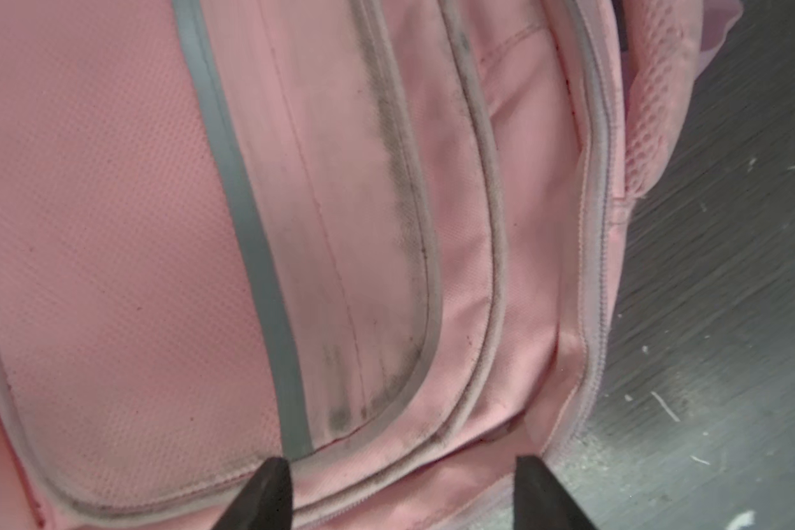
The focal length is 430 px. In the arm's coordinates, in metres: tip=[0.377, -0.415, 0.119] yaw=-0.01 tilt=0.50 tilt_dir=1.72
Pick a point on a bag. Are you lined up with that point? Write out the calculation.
Bag: pixel (295, 134)
Where the gripper would land: (402, 418)
Offset right in the picture ≈ -0.031 m
Offset up in the picture ≈ 0.083 m
Picture right, in the arm's axes = (cos(yaw), sin(yaw)) = (cos(-0.01), sin(-0.01)) = (1.000, -0.010)
Picture up, in the arm's axes = (-sin(yaw), cos(yaw)) = (0.010, 1.000)
Move = offset right × picture right + offset up × picture up = -0.031 × (1.000, -0.010) + 0.083 × (0.010, 1.000) = (-0.030, 0.083) m
New position = tip + move = (0.377, -0.415) + (-0.030, 0.083) = (0.347, -0.332) m
Length of the move = √((-0.030)² + 0.083²) = 0.088 m
Lined up (within 0.02 m)? 0.088 ≥ 0.02, so no
